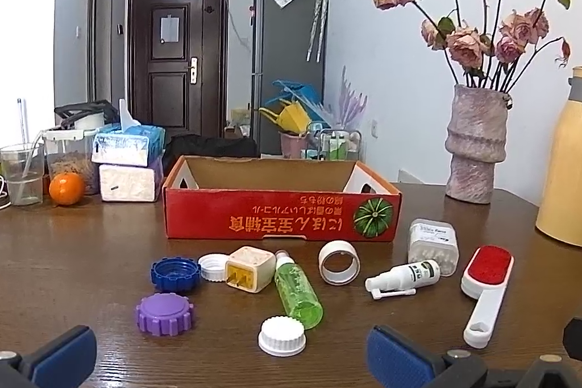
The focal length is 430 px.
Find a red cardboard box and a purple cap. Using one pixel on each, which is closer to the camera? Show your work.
Red cardboard box: pixel (213, 198), depth: about 55.0 cm
Purple cap: pixel (166, 313), depth: about 36.9 cm
Depths: 36.9 < 55.0
Closer: purple cap
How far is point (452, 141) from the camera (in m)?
0.785
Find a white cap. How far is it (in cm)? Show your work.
Position in the image: (280, 337)
Opposite edges: (258, 336), (305, 336)
Size in pixels = 305 - 258 = 47 px
True size: about 3.9 cm
Distance = focal length * true size / size in pixels = 430 * 3.9 / 47 = 35.7 cm
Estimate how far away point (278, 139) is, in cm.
324.6
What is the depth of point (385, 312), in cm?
40.2
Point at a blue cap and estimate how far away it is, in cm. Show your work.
Position in the image: (173, 275)
Opposite edges: (150, 275), (199, 275)
Size in pixels = 199 - 150 = 49 px
True size: about 5.0 cm
Distance = focal length * true size / size in pixels = 430 * 5.0 / 49 = 43.9 cm
